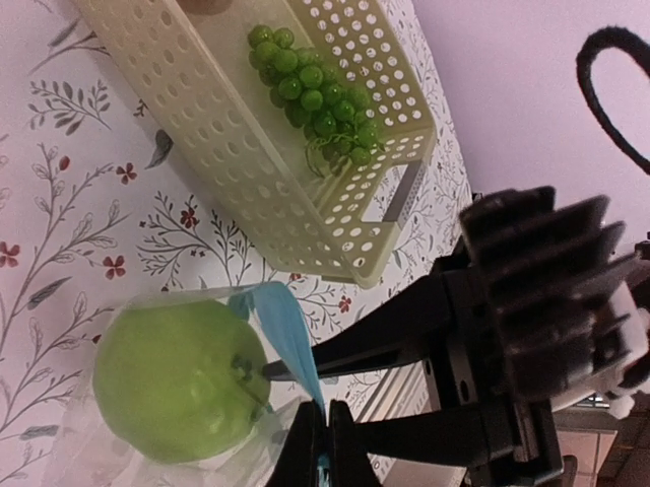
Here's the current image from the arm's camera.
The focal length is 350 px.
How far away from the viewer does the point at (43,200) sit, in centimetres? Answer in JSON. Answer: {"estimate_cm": 14.0}
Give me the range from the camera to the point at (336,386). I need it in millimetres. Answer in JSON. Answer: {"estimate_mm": 313}
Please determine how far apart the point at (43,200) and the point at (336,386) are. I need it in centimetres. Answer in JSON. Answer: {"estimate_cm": 28.6}
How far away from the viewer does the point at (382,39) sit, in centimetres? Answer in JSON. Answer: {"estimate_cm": 27.7}
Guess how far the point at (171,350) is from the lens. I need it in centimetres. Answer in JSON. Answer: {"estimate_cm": 11.4}
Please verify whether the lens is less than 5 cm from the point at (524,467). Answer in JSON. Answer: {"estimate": false}
